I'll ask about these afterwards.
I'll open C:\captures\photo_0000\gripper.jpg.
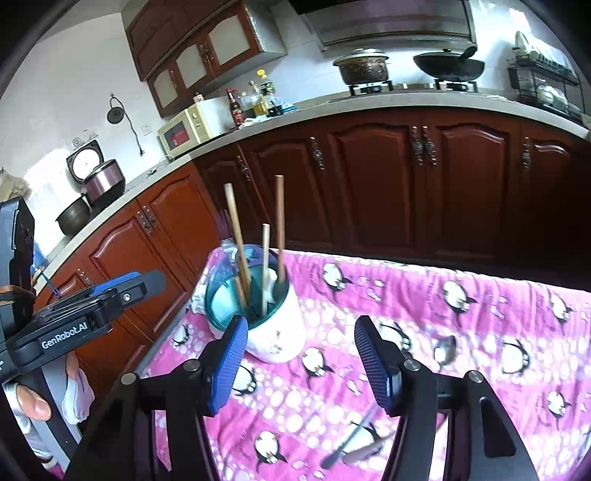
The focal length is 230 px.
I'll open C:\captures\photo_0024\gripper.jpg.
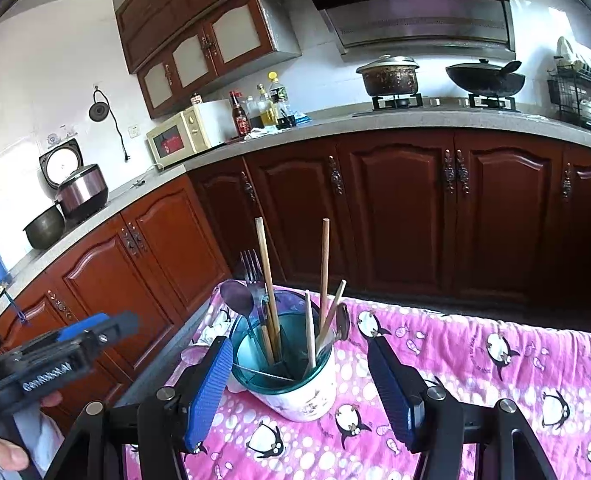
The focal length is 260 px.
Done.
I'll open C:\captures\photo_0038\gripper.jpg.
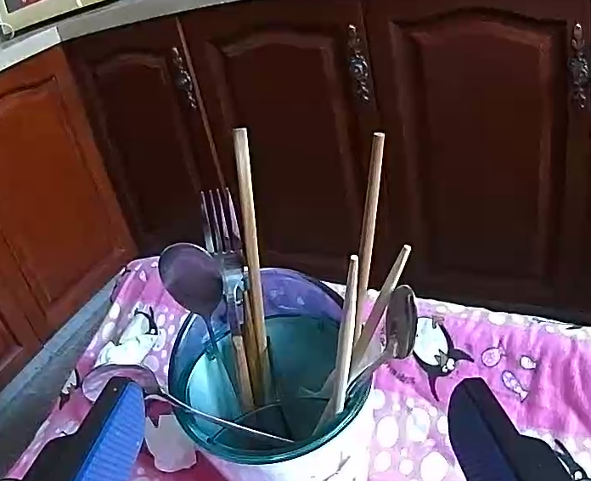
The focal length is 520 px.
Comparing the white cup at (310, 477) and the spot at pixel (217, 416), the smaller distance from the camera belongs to the white cup at (310, 477).
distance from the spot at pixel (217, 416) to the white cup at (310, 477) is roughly 7.9 cm
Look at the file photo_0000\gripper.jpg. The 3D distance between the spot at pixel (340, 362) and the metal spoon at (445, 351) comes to 14.7 cm.
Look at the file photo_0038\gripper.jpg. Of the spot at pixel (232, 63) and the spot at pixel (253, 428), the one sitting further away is the spot at pixel (232, 63).
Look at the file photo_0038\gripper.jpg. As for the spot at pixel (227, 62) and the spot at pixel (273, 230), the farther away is the spot at pixel (273, 230).
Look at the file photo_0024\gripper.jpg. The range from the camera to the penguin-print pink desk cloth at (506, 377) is 21.8 cm.
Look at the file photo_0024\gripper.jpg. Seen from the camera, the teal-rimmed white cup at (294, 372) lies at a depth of 27.5 cm.
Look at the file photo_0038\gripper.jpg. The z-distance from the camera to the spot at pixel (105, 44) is 114.0 cm.
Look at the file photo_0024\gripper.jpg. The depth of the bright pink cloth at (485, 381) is 23.2 cm.
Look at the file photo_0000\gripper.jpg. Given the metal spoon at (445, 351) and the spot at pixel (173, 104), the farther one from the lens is the spot at pixel (173, 104).
